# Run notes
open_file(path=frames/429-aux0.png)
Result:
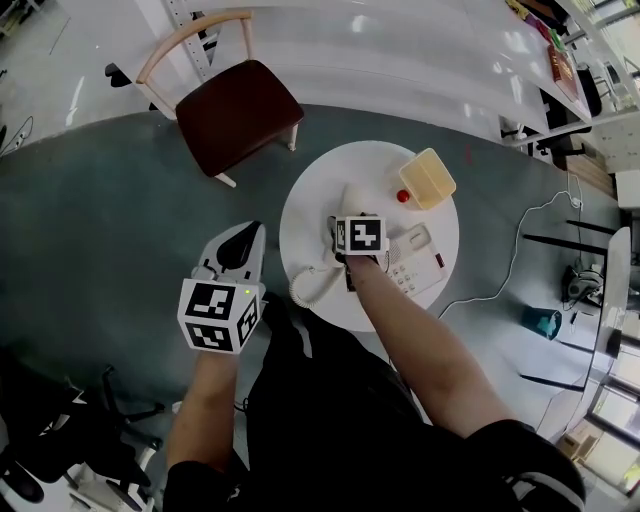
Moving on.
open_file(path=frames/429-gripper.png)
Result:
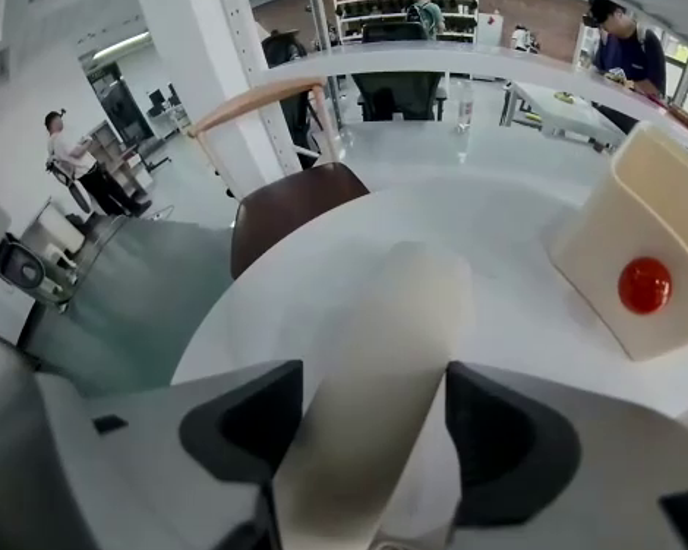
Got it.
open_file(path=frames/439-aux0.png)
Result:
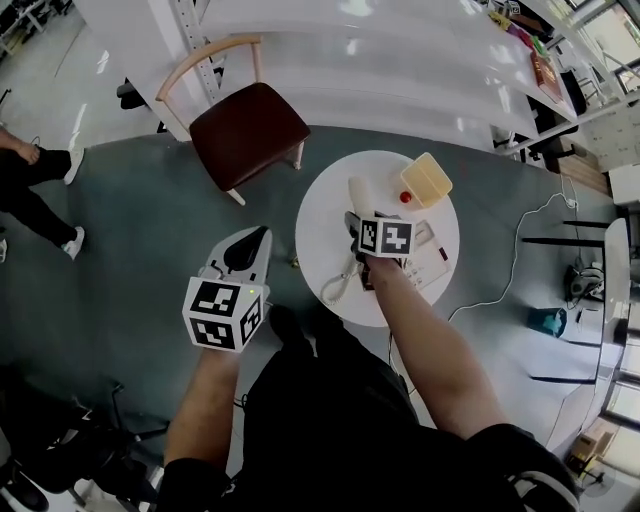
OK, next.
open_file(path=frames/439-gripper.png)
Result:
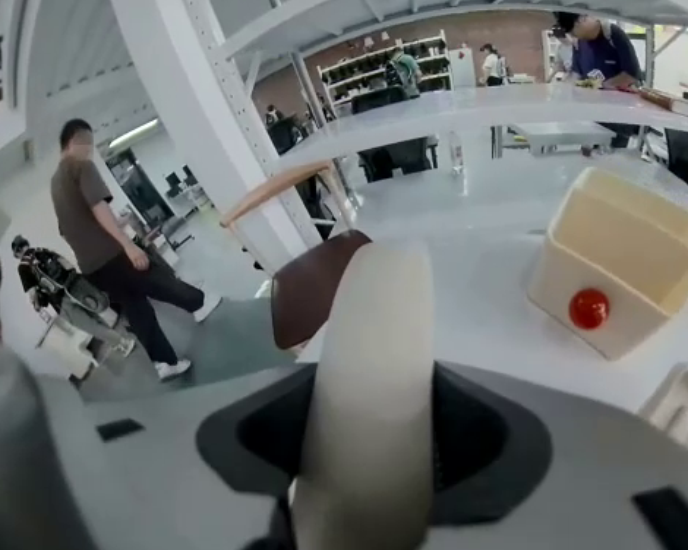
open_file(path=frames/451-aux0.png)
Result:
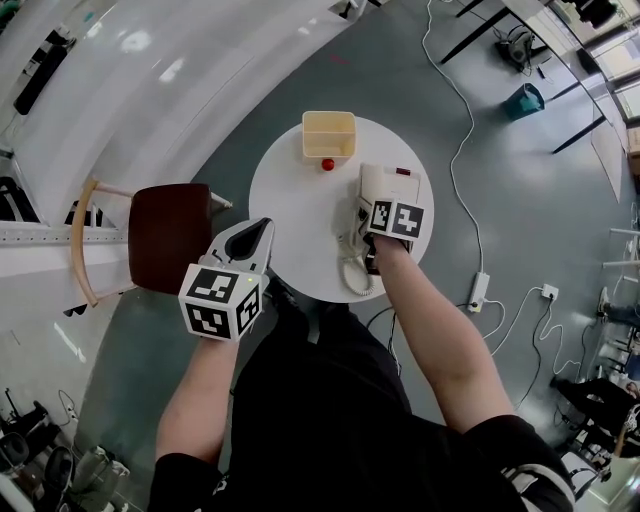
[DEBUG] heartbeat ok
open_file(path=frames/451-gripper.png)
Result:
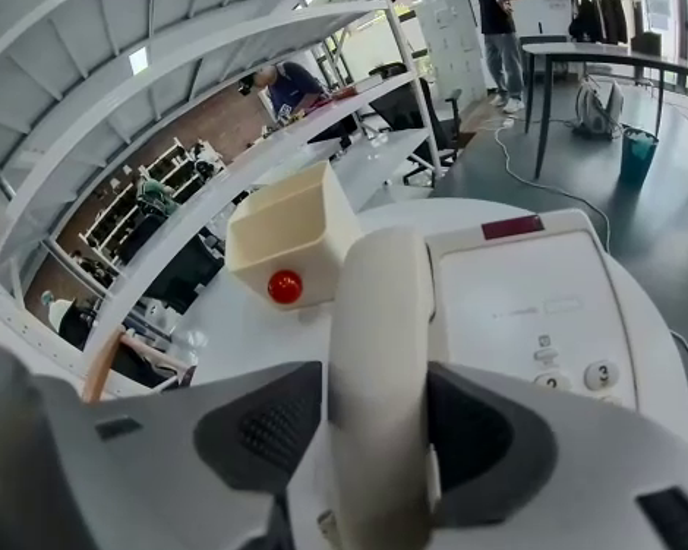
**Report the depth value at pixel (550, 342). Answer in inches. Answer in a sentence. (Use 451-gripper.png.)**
The distance from the camera to pixel (550, 342) is 3.2 inches.

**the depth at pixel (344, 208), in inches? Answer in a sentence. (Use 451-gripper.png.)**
The z-distance from the camera to pixel (344, 208) is 8.8 inches.

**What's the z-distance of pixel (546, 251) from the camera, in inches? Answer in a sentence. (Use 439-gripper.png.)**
Pixel (546, 251) lies at roughly 5.1 inches from the camera.

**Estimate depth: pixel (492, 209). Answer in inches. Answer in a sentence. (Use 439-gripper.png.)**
Seen from the camera, pixel (492, 209) lies at a depth of 28.8 inches.

